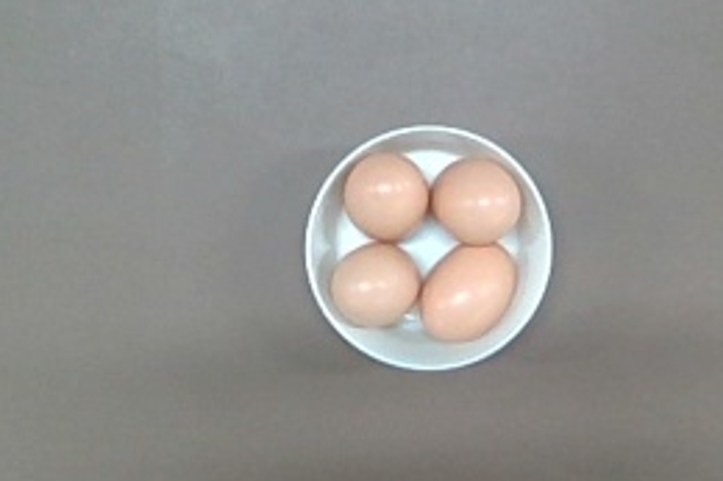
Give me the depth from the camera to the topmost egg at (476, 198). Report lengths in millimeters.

About 517 millimeters.

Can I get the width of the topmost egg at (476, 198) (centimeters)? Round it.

About 4 centimeters.

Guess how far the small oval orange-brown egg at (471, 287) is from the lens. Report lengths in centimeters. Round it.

About 52 centimeters.

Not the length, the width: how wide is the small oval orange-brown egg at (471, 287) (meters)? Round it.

About 0.04 meters.

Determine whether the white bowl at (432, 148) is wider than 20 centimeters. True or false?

False.

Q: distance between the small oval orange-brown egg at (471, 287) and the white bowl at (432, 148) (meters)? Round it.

About 0.08 meters.

